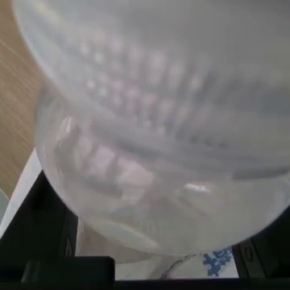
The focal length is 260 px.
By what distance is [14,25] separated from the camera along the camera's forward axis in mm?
328

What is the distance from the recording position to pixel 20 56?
31.1 centimetres

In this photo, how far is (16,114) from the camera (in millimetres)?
286

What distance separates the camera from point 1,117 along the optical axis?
0.29 meters

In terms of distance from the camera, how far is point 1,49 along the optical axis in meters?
0.32
